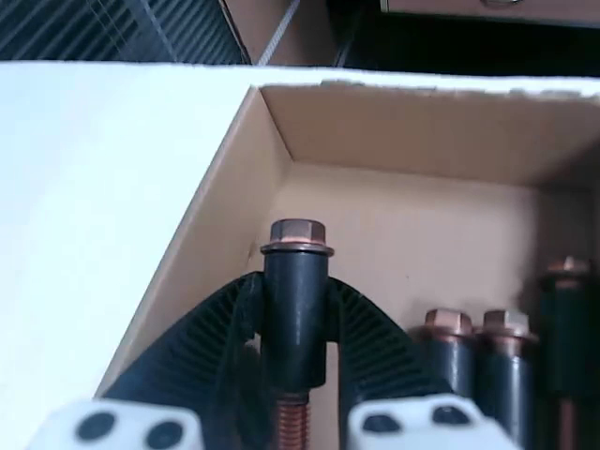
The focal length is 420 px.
**How far into the scene is the spot at (564, 297), counting from the camera?**
5.9 in.

**Which is the more distant of the spot at (313, 423) and the spot at (393, 210)?**
The spot at (393, 210).

**Give an estimate of the distance between the spot at (313, 423) and the spot at (182, 71).**
10.7 in.

**Is the spot at (45, 112) further away from the camera than the spot at (579, 220)? Yes or no?**
Yes.

**Give the depth of the spot at (182, 71) relative to the camera.**
12.8 in.

**Tell me the distance from the camera to the spot at (140, 13).**
35.3 in.

**what is distance between the spot at (564, 297) and the spot at (393, 210)**
3.2 in.

**Taking depth into account, what's the distance between the spot at (579, 220) and the spot at (45, 112)?**
14.8 in.

